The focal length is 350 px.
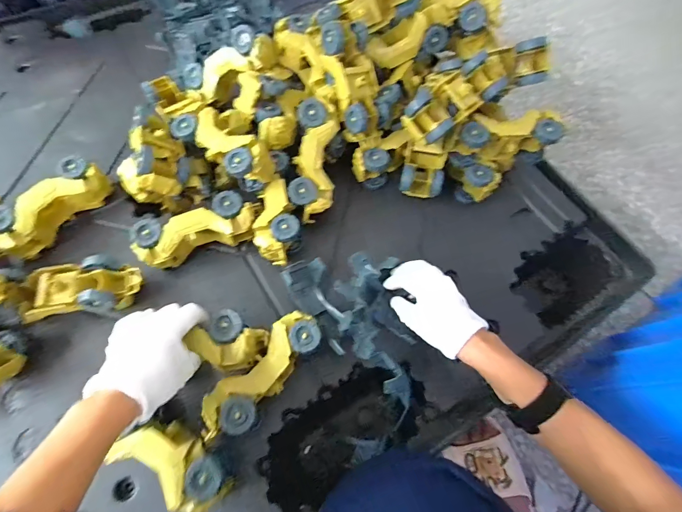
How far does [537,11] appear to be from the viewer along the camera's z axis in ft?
3.024

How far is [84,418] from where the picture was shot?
28.3cm

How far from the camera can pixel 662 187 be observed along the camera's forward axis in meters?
0.683

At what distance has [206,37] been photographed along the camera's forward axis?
2.120 ft

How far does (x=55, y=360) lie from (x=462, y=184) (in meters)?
0.642

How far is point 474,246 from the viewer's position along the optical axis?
55.5 cm

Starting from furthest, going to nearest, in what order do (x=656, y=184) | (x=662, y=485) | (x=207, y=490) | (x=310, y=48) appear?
1. (x=656, y=184)
2. (x=310, y=48)
3. (x=207, y=490)
4. (x=662, y=485)

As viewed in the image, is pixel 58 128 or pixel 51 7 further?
pixel 51 7

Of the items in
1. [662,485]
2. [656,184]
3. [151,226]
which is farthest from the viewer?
[656,184]

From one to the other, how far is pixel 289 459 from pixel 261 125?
490mm

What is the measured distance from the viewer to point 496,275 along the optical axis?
53.5 centimetres

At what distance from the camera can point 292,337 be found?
42.1cm

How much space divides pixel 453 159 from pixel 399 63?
0.171 metres

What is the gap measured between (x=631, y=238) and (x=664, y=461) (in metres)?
0.438

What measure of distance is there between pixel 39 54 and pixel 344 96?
2.019ft

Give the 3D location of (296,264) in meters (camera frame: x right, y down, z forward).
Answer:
(-0.062, 0.012, 0.488)

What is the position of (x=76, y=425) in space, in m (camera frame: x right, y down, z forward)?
(-0.209, 0.134, 0.276)

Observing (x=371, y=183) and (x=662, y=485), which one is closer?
(x=662, y=485)

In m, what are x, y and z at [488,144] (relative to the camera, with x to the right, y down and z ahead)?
(0.224, -0.169, 0.529)

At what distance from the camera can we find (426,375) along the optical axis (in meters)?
0.470

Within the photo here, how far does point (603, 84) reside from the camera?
0.821m

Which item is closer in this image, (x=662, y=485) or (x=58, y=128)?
(x=662, y=485)

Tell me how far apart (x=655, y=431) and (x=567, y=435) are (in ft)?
0.563
